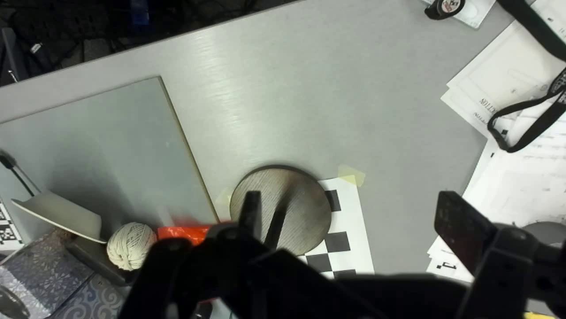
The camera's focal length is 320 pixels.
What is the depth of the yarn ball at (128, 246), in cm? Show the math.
True size ≈ 8.1 cm
Opposite edges: (117, 266), (141, 224)
Apparent size = √((141 - 117)² + (266 - 224)²) = 48 px
Depth = focal length · true size / apparent size = 320 · 8.1 / 48 = 54.0 cm
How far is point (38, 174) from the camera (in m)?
0.59
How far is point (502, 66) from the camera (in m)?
0.41
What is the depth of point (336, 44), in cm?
42.7
